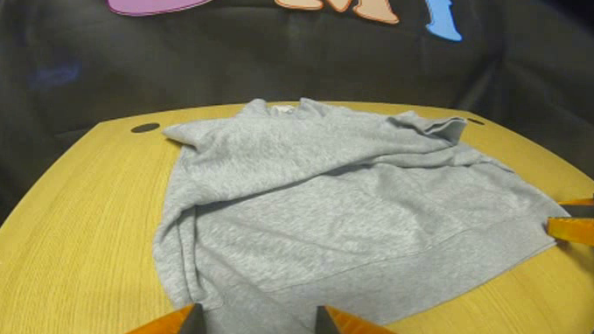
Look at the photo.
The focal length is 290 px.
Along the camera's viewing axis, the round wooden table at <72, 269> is 14.9 cm out.
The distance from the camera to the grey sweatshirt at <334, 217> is 22.5 cm.
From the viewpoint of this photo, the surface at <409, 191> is 25.7 cm away.
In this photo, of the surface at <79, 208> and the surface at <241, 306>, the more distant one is the surface at <79, 208>.
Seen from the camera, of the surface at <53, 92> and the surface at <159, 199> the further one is the surface at <53, 92>.
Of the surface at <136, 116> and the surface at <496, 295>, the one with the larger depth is the surface at <136, 116>.
